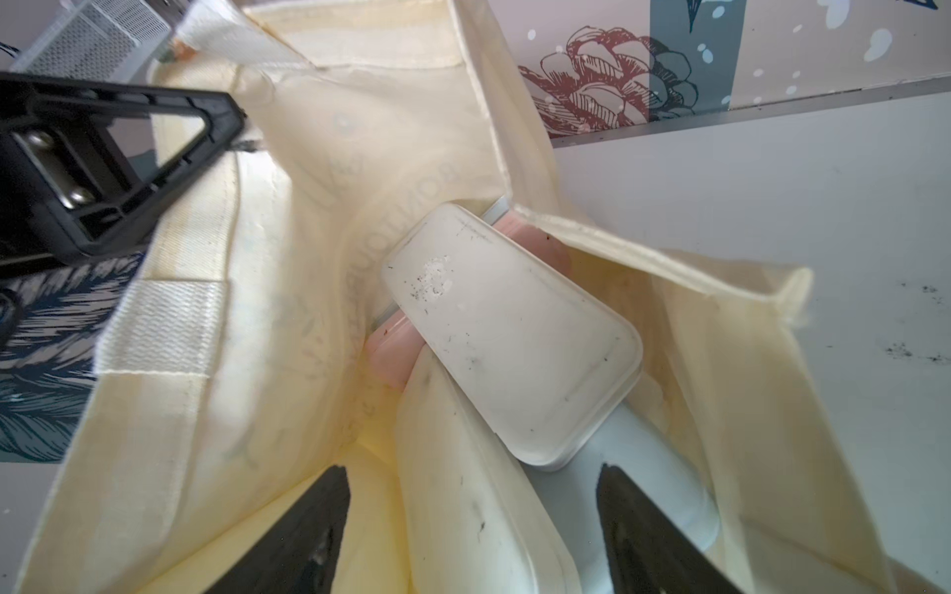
Camera view: the frosted white pencil case @ (508, 335) left or right of the gripper? Answer: right
Along the approach axis, how far is the frosted white pencil case @ (508, 335) ahead of the jaws (centimetres)? Answer: 10.7
